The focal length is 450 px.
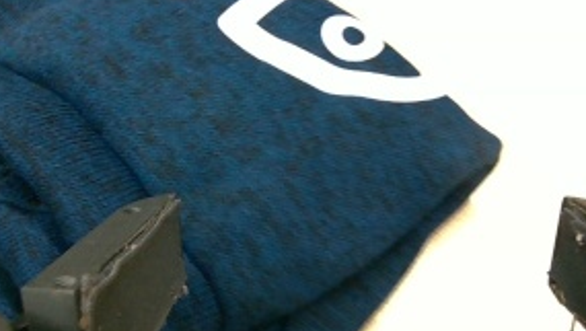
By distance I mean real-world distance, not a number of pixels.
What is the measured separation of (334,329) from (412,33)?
0.142 metres

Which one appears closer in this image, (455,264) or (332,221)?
(332,221)

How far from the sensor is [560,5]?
215 mm

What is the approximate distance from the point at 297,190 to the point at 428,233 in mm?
53

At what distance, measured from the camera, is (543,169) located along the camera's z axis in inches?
6.63

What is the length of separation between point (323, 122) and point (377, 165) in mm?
21

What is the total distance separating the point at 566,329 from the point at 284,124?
114mm

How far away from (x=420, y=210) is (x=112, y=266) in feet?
0.316

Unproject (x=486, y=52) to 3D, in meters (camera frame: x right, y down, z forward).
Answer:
(0.089, -0.052, 0.201)

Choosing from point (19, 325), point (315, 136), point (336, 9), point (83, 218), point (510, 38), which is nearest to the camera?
point (19, 325)

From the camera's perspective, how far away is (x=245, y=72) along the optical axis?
0.140 m

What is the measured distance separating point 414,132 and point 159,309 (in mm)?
92

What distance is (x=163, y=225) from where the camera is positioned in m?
0.084

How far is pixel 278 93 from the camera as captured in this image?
138mm

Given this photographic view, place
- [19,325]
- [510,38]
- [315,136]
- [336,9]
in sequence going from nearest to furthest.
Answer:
[19,325], [315,136], [336,9], [510,38]

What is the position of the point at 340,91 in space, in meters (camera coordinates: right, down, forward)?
(0.015, -0.023, 0.140)

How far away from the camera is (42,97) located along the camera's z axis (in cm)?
14.3

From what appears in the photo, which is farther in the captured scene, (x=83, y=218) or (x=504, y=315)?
(x=504, y=315)

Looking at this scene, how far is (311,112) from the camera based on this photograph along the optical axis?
13.7 centimetres

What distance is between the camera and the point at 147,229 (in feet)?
0.263

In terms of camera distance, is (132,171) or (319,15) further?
(319,15)

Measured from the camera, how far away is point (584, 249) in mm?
78

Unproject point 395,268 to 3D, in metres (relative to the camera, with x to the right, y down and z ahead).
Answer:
(0.034, 0.034, 0.144)
